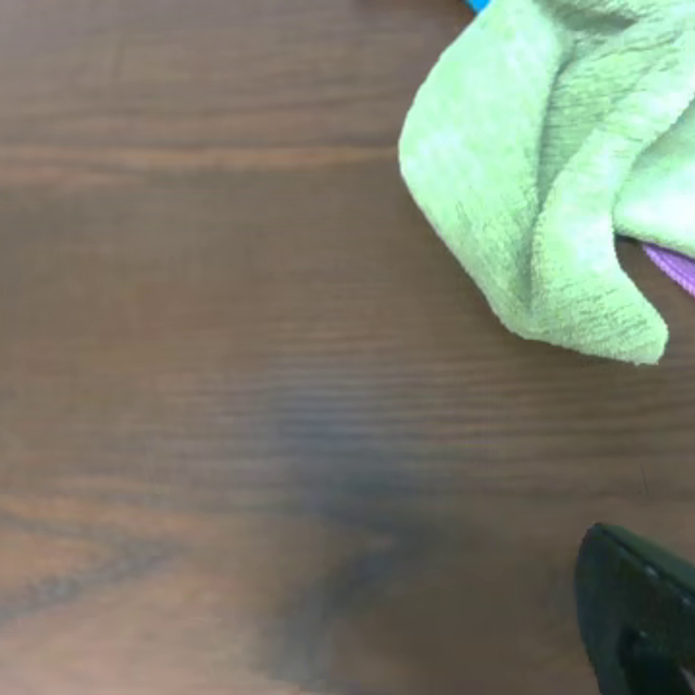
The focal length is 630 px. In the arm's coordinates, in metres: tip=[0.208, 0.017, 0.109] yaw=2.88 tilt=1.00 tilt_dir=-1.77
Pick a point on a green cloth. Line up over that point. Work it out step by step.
Green cloth: at (622, 118)
Going straight down, the gripper lands at: (302, 660)
Gap right in the picture ≈ 0.116 m
Gap up in the picture ≈ 0.155 m
Picture right, in the arm's axes = (cos(yaw), sin(yaw)) = (cos(2.88), sin(2.88)) = (-0.966, 0.259)
Picture up, in the arm's axes = (-sin(yaw), cos(yaw)) = (-0.259, -0.966)
Move = gap right × picture right + gap up × picture up = 0.116 × (-0.966, 0.259) + 0.155 × (-0.259, -0.966) = (-0.152, -0.120) m
Target = tip + move = (0.208, 0.017) + (-0.152, -0.120) = (0.056, -0.103) m
Distance to move = √((-0.152)² + (-0.120)²) = 0.194 m
Already lined up (within 0.02 m)? 0.194 ≥ 0.02, so no
